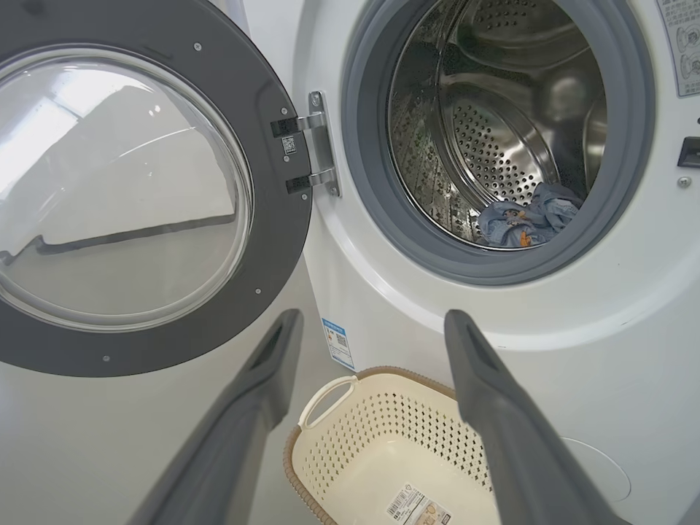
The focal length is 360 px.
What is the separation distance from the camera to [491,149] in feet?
1.931

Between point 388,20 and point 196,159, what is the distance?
244 millimetres

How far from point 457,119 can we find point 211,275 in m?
0.471

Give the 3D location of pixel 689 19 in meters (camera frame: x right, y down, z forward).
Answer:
(0.210, -0.151, 0.198)

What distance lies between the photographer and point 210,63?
0.377 meters

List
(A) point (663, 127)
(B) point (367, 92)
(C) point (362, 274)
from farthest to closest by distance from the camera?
(C) point (362, 274) → (B) point (367, 92) → (A) point (663, 127)

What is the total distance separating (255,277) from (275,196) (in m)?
0.114

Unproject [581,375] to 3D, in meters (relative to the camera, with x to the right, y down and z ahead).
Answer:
(0.233, 0.114, 0.344)

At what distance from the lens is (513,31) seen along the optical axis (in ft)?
1.614

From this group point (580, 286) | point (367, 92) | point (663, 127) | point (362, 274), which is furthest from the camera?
point (362, 274)

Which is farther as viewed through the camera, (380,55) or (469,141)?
(469,141)

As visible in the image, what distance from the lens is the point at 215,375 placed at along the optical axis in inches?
29.42

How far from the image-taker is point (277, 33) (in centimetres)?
40.1

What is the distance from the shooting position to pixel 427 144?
0.616 m

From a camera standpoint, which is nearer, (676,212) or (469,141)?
(676,212)

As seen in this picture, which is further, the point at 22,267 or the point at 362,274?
the point at 362,274

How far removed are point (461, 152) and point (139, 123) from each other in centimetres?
48.8

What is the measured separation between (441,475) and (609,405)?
264 mm

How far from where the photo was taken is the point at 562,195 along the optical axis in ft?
1.534

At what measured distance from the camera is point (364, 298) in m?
0.559

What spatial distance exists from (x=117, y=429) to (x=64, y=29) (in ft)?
2.111

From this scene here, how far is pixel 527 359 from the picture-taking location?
385 millimetres

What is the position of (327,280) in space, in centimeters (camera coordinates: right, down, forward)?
(-3.5, 2.9, 59.4)
